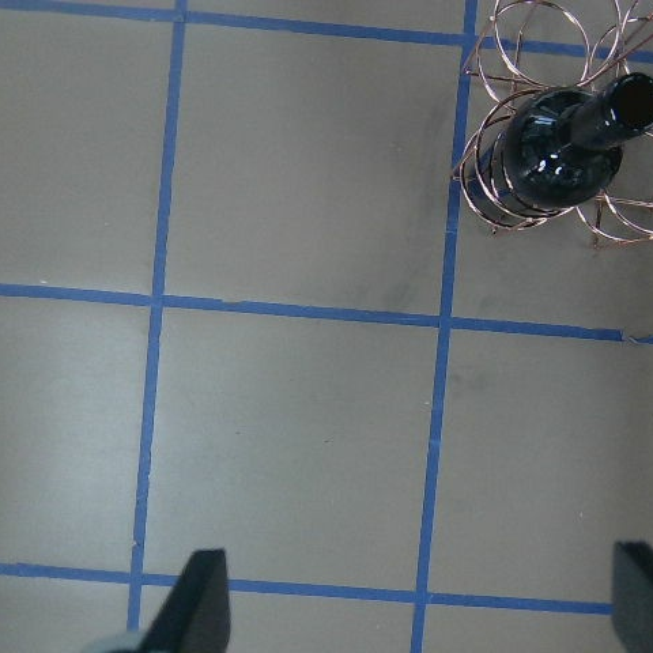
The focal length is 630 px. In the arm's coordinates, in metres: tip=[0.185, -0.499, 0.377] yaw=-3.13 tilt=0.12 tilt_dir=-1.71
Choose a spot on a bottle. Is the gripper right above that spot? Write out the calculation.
Bottle: pixel (558, 153)
Spot straight below the gripper: (377, 406)
Gap right in the picture ≈ 0.099 m
Gap up in the picture ≈ 0.159 m
Picture right, in the arm's axes = (cos(yaw), sin(yaw)) = (cos(-3.13), sin(-3.13)) = (-1.000, -0.012)
Picture up, in the arm's axes = (-sin(yaw), cos(yaw)) = (0.012, -1.000)
Move = gap right × picture right + gap up × picture up = 0.099 × (-1.000, -0.012) + 0.159 × (0.012, -1.000) = (-0.097, -0.160) m
New position = tip + move = (0.185, -0.499) + (-0.097, -0.160) = (0.088, -0.659) m
Length of the move = √((-0.097)² + (-0.160)²) = 0.187 m
Lined up (within 0.02 m)? 0.187 ≥ 0.02, so no
